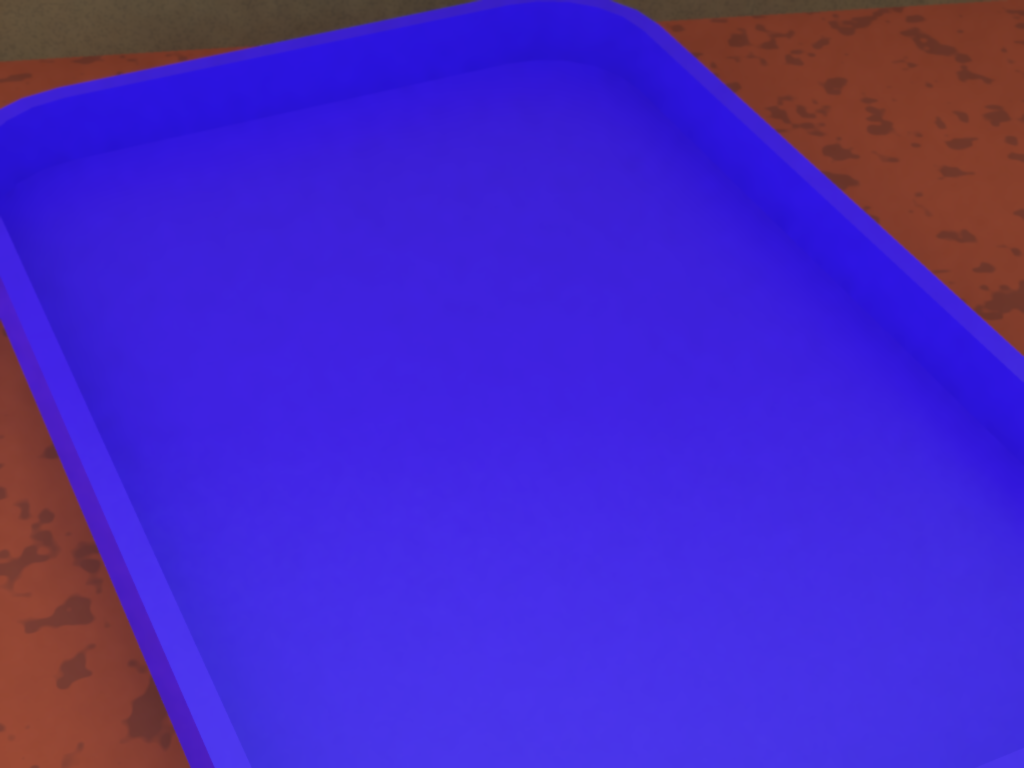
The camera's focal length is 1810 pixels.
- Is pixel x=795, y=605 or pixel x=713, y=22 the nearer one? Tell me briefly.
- The closer one is pixel x=795, y=605.
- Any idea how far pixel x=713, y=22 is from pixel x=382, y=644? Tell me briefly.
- ~8 in
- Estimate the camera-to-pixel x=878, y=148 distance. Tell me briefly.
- Depth: 15 in.
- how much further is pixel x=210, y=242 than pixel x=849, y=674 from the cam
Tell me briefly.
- Estimated 3 in.
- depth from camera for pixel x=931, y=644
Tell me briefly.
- Estimated at 10 in.
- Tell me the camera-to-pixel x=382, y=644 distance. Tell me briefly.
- Somewhere near 10 in.
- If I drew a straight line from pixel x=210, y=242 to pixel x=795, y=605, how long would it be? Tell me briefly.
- Around 5 in.
